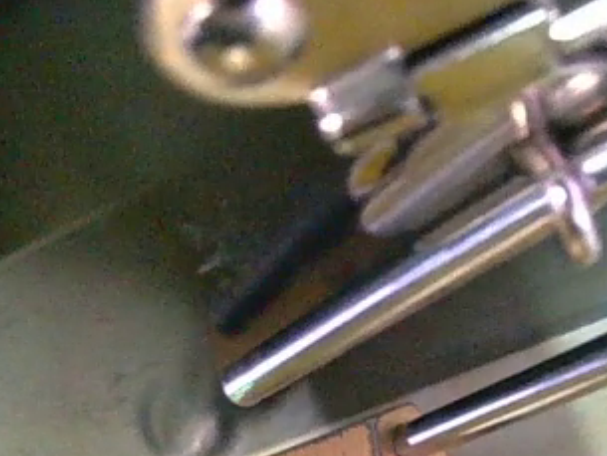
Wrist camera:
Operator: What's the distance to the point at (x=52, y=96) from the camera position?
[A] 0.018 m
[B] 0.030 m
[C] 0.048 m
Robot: [C] 0.048 m
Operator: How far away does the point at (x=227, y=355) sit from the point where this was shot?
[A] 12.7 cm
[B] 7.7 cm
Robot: [B] 7.7 cm
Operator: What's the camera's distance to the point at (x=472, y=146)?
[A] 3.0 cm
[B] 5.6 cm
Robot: [B] 5.6 cm
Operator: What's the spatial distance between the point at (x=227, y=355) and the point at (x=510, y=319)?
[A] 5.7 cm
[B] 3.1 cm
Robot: [B] 3.1 cm
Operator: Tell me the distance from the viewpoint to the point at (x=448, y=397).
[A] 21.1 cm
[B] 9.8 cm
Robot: [B] 9.8 cm
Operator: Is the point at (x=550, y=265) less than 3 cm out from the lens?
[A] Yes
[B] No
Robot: [B] No
